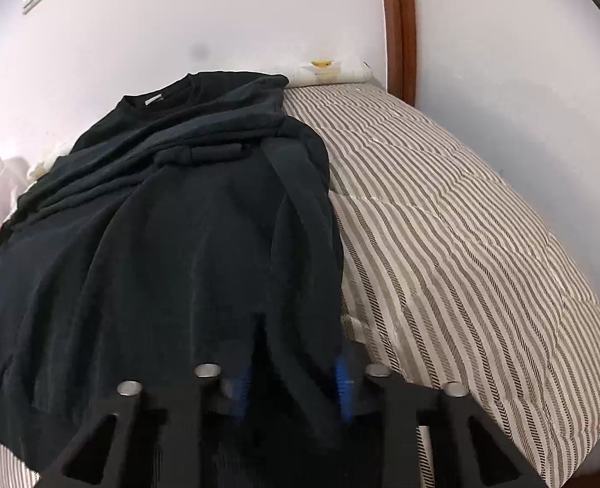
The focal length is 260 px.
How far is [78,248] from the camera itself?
0.131 metres

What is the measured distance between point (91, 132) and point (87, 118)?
94mm

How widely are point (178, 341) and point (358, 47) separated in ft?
1.949

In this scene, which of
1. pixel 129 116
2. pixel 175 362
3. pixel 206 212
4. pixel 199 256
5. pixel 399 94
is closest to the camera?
pixel 175 362

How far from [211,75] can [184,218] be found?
0.373m

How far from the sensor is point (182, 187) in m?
0.178

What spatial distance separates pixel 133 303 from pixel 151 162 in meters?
0.154

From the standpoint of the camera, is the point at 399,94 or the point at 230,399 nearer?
the point at 230,399

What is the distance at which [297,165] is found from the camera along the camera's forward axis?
0.588 feet

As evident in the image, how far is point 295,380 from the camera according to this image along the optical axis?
85 mm

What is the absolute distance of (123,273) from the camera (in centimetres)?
12.1

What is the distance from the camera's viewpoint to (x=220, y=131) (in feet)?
0.711

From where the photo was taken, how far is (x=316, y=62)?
42.5cm

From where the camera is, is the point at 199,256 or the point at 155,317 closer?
the point at 155,317

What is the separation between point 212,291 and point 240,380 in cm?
5.7

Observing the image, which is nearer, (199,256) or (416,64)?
(199,256)

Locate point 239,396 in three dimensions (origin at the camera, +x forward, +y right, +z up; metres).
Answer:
(0.061, -0.016, -0.042)

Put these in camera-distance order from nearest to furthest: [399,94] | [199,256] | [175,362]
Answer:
[175,362], [199,256], [399,94]

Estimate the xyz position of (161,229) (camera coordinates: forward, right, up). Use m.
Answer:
(0.147, -0.086, 0.010)

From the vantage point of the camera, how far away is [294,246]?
0.425ft

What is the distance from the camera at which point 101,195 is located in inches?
7.78

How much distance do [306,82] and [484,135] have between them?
336mm

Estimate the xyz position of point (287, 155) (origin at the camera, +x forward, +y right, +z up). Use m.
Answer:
(0.190, -0.009, 0.067)
